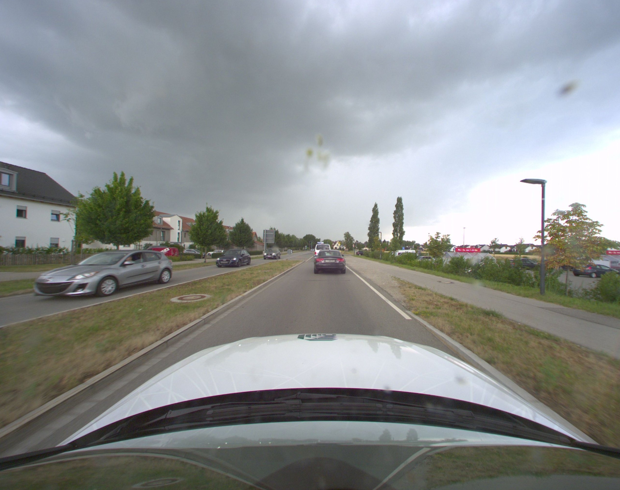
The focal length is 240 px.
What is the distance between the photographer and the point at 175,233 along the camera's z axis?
56851mm

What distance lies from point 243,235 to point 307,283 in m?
32.4

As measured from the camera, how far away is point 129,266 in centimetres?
842

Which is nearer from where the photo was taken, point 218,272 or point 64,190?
point 218,272

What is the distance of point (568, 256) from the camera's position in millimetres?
11684

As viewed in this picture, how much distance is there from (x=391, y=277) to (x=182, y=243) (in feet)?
193

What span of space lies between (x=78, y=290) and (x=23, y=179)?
30.4m

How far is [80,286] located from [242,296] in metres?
4.81

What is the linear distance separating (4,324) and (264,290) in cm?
570

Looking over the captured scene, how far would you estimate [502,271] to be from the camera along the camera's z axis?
14.6 m

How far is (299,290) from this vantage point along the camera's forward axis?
831cm

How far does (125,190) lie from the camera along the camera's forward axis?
1707 cm

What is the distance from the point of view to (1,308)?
6.11 m

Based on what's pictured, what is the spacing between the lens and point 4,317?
525 centimetres

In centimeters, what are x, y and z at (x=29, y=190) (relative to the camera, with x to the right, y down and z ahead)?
(-2805, -540, 2408)

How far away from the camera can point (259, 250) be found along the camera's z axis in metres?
77.4

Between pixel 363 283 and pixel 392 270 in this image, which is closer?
pixel 363 283

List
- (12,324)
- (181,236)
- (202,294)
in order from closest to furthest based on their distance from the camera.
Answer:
1. (12,324)
2. (202,294)
3. (181,236)

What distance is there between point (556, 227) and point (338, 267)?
486 inches

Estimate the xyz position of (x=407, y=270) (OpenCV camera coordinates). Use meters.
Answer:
(7.78, 1.98, 18.66)

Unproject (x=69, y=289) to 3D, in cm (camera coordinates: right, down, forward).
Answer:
(-714, 132, 714)

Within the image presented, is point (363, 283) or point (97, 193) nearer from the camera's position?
point (363, 283)

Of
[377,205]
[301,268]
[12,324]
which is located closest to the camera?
[12,324]
